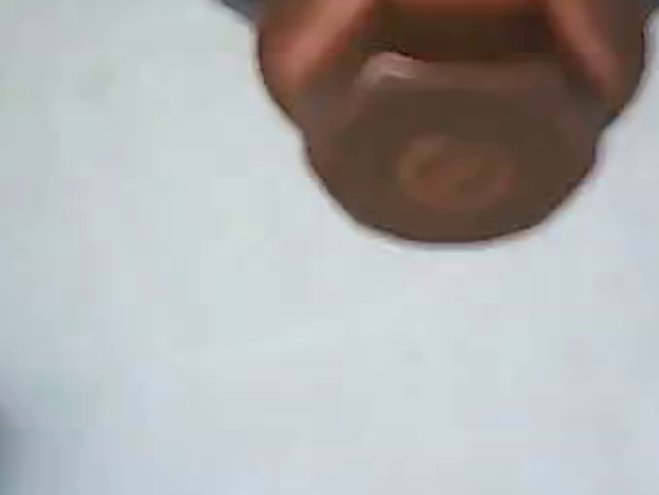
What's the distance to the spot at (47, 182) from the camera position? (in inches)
11.5 in
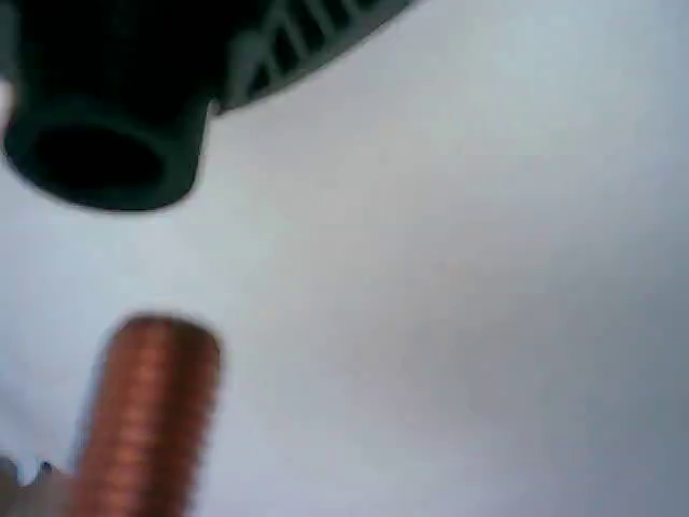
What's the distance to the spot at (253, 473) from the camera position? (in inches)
7.5 in
